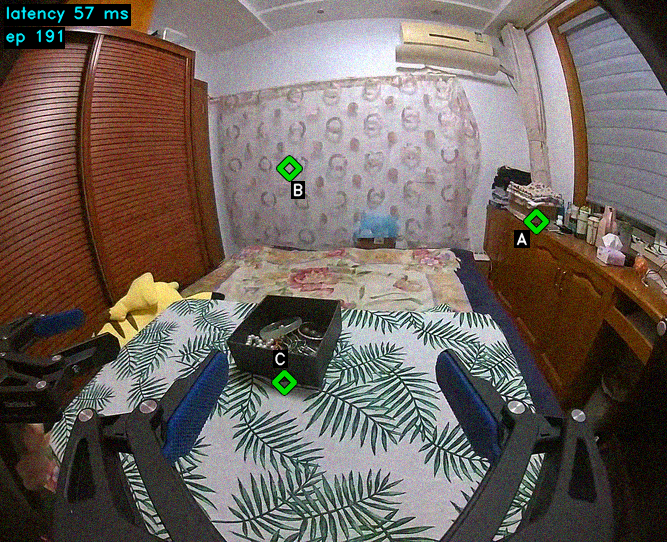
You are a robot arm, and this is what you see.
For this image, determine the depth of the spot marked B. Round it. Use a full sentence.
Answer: Measured from the camera, the spot marked B is 7 feet away.
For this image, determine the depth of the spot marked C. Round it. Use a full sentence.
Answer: The picture puts the spot marked C at a depth of 1 foot.
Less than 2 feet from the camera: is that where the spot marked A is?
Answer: No.
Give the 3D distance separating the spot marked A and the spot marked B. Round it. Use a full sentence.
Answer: As the crow flies, the spot marked A to the spot marked B is 6 feet.
